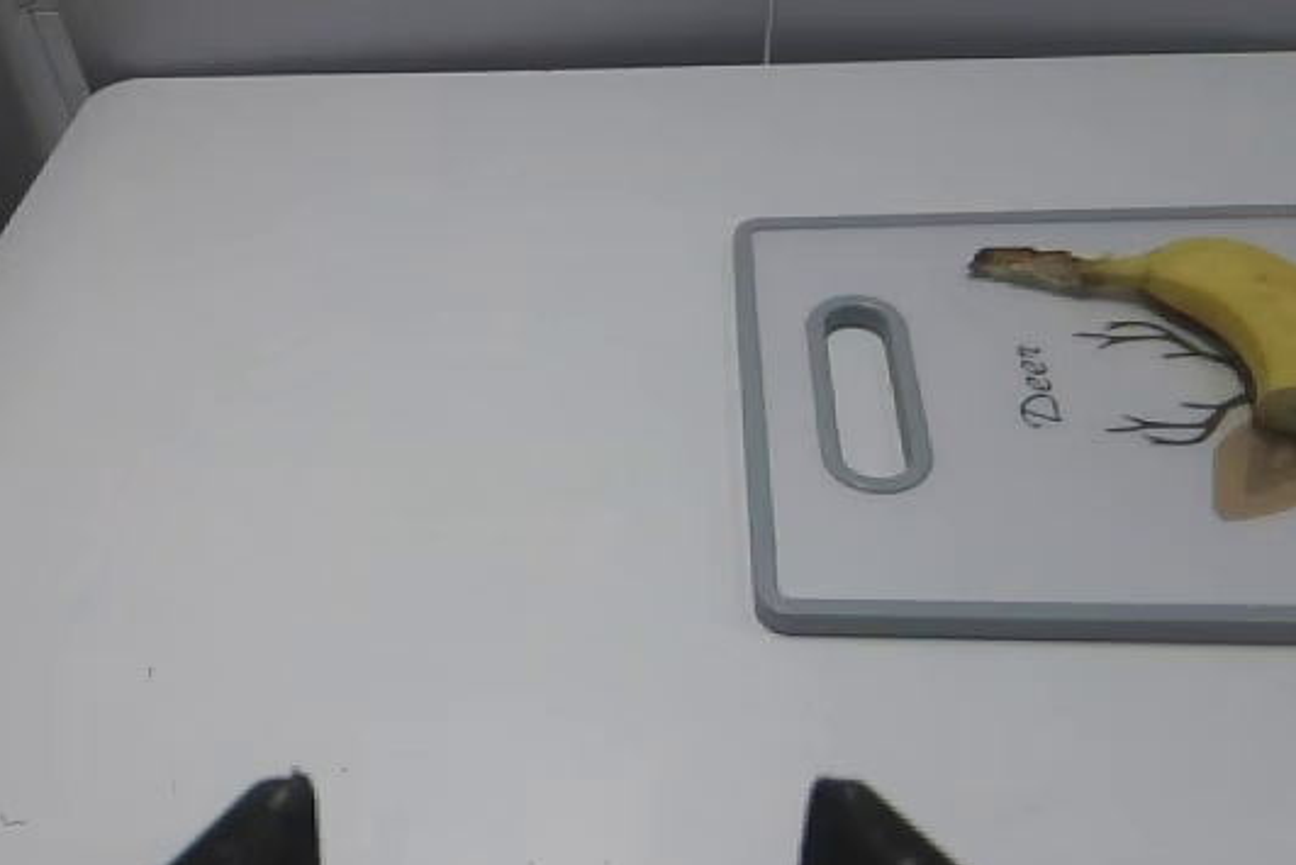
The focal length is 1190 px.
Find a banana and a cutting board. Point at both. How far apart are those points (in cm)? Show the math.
Banana: pixel (1233, 286), depth ≈ 46.7 cm
Cutting board: pixel (1038, 505), depth ≈ 43.7 cm
Offset across the image ≈ 12.3 cm
Depth offset = 46.7 − 43.7 = 3.0 cm
Straight-line distance = √(offset across the image² + depth offset²) = √(12.3² + 3.0²) = 12.7 cm
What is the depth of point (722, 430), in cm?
48.1
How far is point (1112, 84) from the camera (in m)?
0.615
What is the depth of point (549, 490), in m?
0.467
